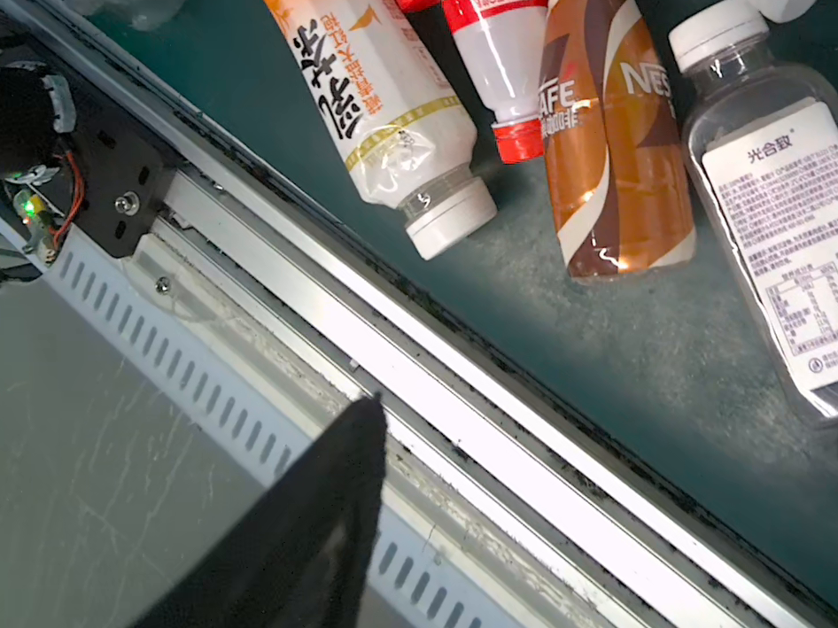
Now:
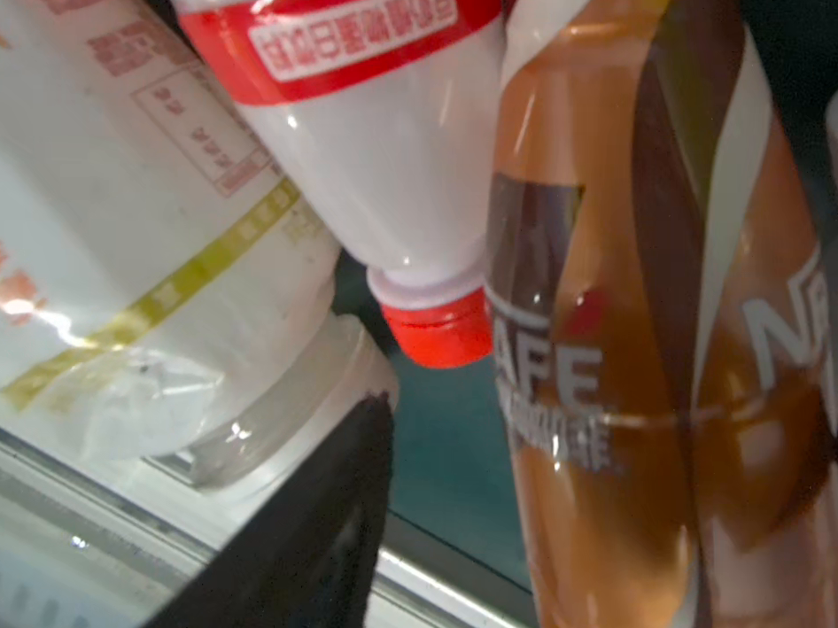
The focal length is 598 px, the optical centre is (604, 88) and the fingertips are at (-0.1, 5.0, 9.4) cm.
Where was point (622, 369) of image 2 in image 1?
[581, 85]
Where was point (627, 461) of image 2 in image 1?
[584, 119]
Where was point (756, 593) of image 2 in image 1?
[636, 171]
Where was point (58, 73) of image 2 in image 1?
[394, 34]
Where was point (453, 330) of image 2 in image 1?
[523, 135]
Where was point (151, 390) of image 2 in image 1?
[406, 156]
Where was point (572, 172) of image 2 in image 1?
[565, 30]
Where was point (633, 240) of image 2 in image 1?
[584, 47]
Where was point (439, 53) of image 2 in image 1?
[526, 8]
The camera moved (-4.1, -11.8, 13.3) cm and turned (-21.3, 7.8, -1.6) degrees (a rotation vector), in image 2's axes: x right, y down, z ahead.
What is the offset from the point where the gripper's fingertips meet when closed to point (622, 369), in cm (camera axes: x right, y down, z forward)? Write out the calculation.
Match in image 1: (581, 85)
Lens distortion: small
Without the rotation = (581, 85) rotated by (21.3, -7.8, 1.6) degrees = (496, -153)
Parallax in y = -153 - 369 = -522 px
Pixels from centre = -153 - 88 = -241 px
Depth = (focal length * move down - pixels from centre * move ahead) / parallax = (598 * (-11.8) - (-241) * 13.3) / (-522) = (-7056.4 - (-3205.3)) / (-522) = -3851.1 / (-522) = 7.4 cm
Right of the camera ≈ 0.2 cm
Down from the camera ≈ 3.3 cm
Offset = (right, down, depth) - fingertips = (0.2, 3.3, 7.4) - (-0.1, 5.0, 9.4) = (0.3, -1.7, -2.0) cm
Is that point where the fingertips would close? no
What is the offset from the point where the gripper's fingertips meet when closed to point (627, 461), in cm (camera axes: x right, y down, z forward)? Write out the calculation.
Match in image 1: (584, 119)
Lens distortion: small
Without the rotation = (584, 119) rotated by (21.3, -7.8, 1.6) degrees = (500, -114)
Parallax in y = -114 - 461 = -575 px
Pixels from centre = -114 - 88 = -202 px
Depth = (focal length * move down - pixels from centre * move ahead) / parallax = (598 * (-11.8) - (-202) * 13.3) / (-575) = (-7056.4 - (-2686.6)) / (-575) = -4369.8 / (-575) = 7.6 cm
Right of the camera ≈ 0.3 cm
Down from the camera ≈ 4.5 cm
Offset = (right, down, depth) - fingertips = (0.3, 4.5, 7.6) - (-0.1, 5.0, 9.4) = (0.4, -0.5, -1.8) cm
Is that point where the fingertips would close? maybe
